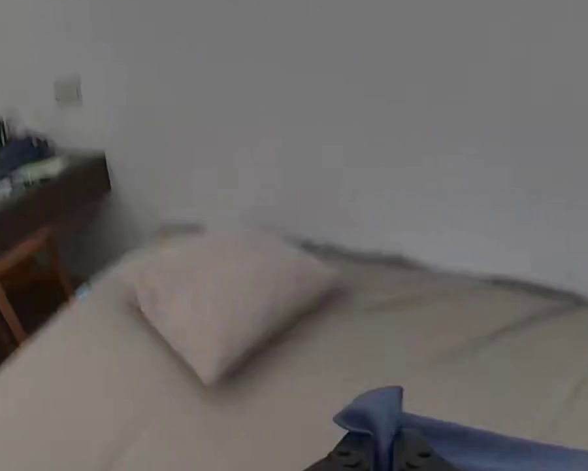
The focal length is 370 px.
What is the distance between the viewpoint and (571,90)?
634 millimetres

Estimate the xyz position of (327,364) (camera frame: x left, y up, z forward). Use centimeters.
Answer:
(-5.9, -24.7, 68.4)

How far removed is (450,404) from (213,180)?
89.0 cm

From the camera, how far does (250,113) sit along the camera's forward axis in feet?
3.212

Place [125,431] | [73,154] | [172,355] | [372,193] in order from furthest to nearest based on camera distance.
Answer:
1. [73,154]
2. [372,193]
3. [172,355]
4. [125,431]

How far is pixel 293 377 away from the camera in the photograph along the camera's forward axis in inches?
26.07

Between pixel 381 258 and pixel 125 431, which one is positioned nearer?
pixel 125 431

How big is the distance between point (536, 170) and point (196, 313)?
813 millimetres

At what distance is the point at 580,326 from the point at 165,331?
957 mm

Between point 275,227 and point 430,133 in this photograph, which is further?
point 275,227

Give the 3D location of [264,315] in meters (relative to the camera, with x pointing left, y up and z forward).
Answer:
(0.060, -0.151, 0.702)

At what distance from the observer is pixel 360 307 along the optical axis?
0.832 metres

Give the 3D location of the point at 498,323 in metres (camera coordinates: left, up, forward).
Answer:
(-0.468, -0.202, 0.751)

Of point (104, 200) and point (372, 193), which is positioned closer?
point (372, 193)

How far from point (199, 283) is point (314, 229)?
0.428 m

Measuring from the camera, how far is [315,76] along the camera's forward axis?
2.856 feet

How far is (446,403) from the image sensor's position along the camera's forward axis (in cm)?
57.4

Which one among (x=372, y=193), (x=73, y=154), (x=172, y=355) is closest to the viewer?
(x=172, y=355)

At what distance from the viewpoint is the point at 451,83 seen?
2.463ft

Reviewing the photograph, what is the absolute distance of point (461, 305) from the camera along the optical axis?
823 mm

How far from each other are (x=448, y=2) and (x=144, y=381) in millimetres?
1003

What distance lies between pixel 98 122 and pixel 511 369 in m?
1.451

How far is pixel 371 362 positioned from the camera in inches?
26.84
